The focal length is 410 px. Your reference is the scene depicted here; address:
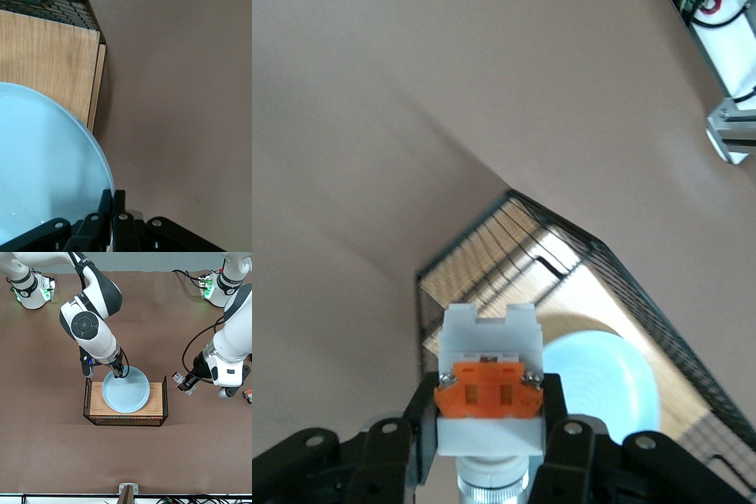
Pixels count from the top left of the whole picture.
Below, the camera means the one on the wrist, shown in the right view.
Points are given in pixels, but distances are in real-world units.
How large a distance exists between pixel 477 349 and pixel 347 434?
0.482 meters

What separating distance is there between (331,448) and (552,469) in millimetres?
60

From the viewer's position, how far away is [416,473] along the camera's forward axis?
121mm

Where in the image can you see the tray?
[492,252]

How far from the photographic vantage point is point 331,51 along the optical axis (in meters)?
0.412

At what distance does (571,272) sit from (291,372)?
40.5 centimetres

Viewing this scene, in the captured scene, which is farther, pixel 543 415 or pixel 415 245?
pixel 415 245

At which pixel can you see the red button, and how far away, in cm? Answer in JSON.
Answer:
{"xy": [489, 393], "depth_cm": 13.6}

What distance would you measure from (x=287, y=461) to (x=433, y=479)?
55.7 centimetres

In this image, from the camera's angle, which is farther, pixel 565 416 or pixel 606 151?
pixel 606 151

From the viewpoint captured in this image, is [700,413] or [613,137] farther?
[613,137]

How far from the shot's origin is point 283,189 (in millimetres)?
438

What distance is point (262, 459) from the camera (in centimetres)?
10.3

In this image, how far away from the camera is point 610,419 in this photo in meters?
0.394

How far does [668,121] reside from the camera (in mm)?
505

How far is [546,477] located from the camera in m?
0.088

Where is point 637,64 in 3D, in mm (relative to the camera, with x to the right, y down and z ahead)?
(158, -222, 477)

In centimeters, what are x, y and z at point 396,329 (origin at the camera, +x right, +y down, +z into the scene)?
(-13.3, 9.6, 50.7)

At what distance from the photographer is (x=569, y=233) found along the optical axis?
11.52 inches
